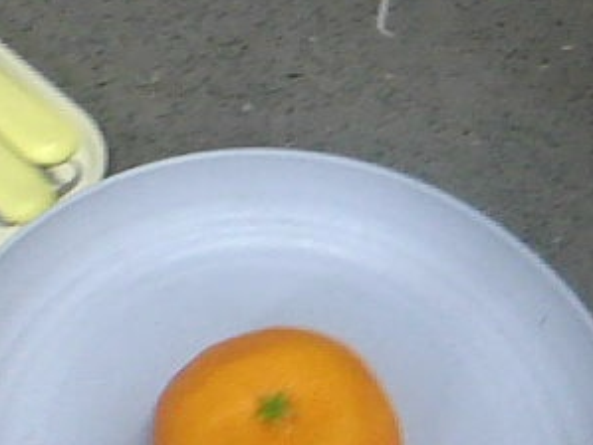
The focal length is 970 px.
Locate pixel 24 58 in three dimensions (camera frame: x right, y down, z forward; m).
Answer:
(-0.110, -0.066, 0.398)

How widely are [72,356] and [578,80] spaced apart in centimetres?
24.0

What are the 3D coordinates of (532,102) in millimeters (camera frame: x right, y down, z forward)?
(97, -49, 408)

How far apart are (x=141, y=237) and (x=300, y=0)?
14.9 centimetres

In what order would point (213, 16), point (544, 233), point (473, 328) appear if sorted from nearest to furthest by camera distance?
1. point (473, 328)
2. point (544, 233)
3. point (213, 16)

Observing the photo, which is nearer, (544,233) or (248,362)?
(248,362)

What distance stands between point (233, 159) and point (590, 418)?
14.7 centimetres

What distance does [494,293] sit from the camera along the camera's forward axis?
0.337 meters

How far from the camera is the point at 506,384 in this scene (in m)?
0.326

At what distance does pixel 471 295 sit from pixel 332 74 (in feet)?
0.393

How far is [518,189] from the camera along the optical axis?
0.381 meters

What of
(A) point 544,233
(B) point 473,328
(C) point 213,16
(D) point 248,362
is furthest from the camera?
(C) point 213,16

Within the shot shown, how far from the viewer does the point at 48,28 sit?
1.344 feet

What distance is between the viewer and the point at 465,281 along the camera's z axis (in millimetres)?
341

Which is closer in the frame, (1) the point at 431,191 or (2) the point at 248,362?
(2) the point at 248,362

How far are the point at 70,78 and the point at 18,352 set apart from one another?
0.131m

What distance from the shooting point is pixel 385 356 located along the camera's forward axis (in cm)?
33.0

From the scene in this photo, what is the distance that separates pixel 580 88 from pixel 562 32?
33 millimetres

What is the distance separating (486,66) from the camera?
0.418 m

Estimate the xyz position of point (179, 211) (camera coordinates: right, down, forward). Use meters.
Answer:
(-0.041, -0.004, 0.341)

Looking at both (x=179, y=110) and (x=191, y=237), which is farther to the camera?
(x=179, y=110)

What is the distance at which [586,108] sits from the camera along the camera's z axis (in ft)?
1.337

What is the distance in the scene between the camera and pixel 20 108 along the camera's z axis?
37.2cm
